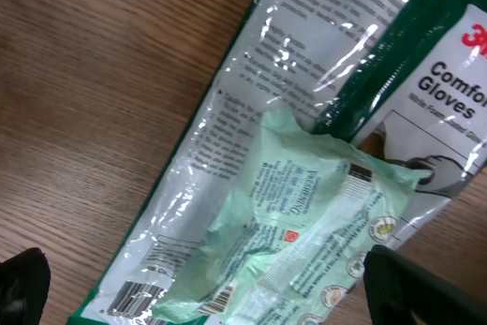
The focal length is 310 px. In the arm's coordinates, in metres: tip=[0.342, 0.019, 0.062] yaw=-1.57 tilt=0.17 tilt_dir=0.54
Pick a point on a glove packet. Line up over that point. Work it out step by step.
Glove packet: pixel (300, 203)
Going straight down, the gripper lands at: (215, 190)
Gap right in the image ≈ 0.036 m
Gap up in the image ≈ 0.006 m, after correcting for the viewing angle (in raw pixels, the point is below the landing spot)
Image right, in the arm's axes = (cos(yaw), sin(yaw)) = (cos(-1.57), sin(-1.57)) = (0.001, -1.000)
Image up, in the arm's axes = (-sin(yaw), cos(yaw)) = (1.000, 0.001)
Move = gap right · image right + gap up · image up = 0.036 · (0.001, -1.000) + 0.006 · (1.000, 0.001) = (0.006, -0.036) m
Target = tip + move = (0.342, 0.019) + (0.006, -0.036) = (0.348, -0.017) m
Distance to move = √(0.006² + (-0.036)²) = 0.036 m
Lined up to begin with (within 0.02 m)? 0.036 ≥ 0.02, so no
